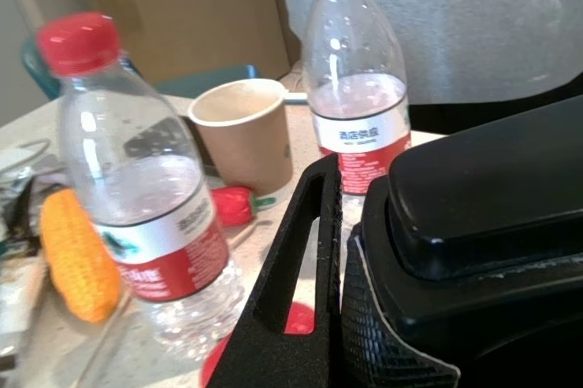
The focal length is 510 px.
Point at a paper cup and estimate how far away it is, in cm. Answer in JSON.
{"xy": [243, 131], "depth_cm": 39.6}
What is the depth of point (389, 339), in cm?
7.1
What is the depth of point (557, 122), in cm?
8.1
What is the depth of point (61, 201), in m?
0.405
